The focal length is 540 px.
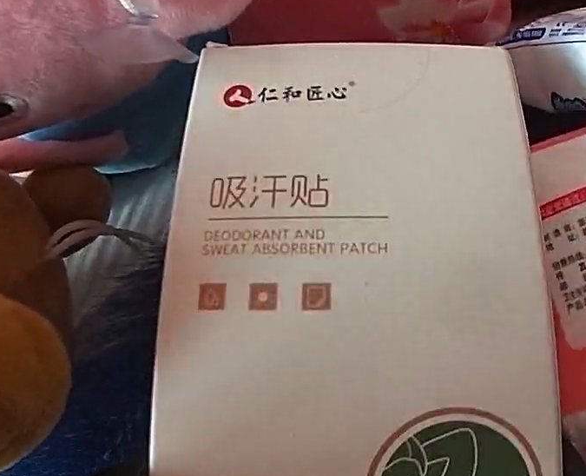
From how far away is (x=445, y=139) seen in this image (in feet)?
0.367

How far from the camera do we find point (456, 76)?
0.119 metres

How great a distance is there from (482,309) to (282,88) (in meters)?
0.065

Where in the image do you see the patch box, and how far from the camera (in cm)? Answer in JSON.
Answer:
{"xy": [352, 348], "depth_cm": 9.5}

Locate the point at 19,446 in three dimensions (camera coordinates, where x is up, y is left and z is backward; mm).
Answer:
(-38, 53, -86)

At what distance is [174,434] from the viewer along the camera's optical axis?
0.091m

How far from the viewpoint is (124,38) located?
0.105 meters

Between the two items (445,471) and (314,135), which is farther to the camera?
(314,135)

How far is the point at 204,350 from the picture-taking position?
0.318ft

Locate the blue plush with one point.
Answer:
(85, 128)

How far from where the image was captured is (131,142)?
0.191 meters

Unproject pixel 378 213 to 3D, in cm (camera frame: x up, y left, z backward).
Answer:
(0.5, -1.7, -10.5)

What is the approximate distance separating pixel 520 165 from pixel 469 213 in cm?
1.8

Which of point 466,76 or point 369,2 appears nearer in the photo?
point 466,76

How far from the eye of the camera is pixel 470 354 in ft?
0.305

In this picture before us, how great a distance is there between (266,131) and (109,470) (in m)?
0.076

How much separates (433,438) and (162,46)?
99 millimetres

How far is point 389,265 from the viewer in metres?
0.101

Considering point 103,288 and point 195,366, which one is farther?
point 103,288
